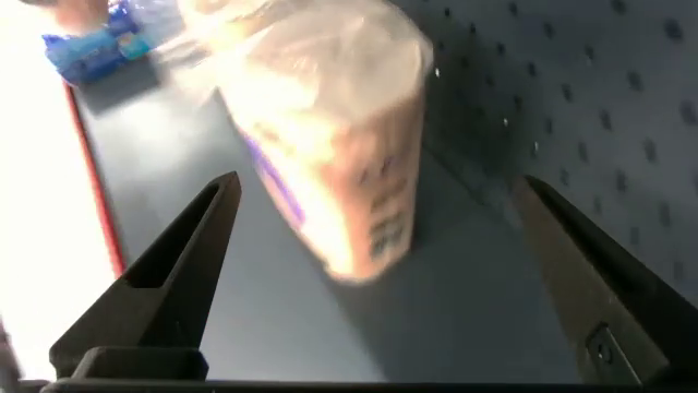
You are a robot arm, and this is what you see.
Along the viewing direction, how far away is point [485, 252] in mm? 288
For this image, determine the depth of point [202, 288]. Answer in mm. 92
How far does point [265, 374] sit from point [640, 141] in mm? 268
